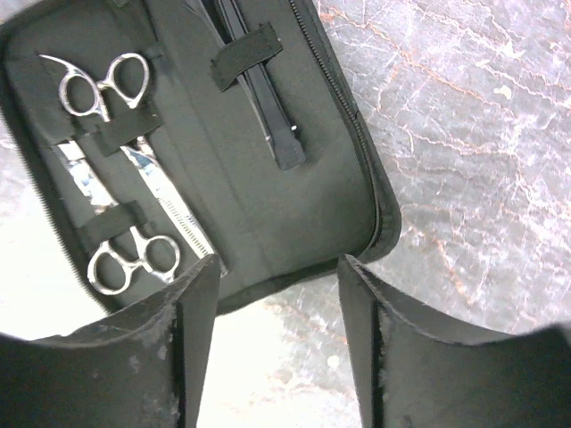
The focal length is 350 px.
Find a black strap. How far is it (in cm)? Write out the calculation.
Pixel: (260, 45)
Opposite edges: (213, 76), (275, 33)
Size in pixels = √((275 − 213)² + (76 − 33)²) = 75 px
Physical size ≈ 4.2 cm
Distance from the camera = focal length × physical size / size in pixels = 350 × 4.2 / 75 = 19.6 cm
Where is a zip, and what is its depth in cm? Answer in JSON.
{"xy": [332, 80], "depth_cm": 20.1}
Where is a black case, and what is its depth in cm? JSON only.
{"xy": [280, 226], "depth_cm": 22.2}
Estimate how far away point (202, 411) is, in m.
0.237
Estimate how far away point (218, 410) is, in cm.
23.7
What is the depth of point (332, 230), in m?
0.222
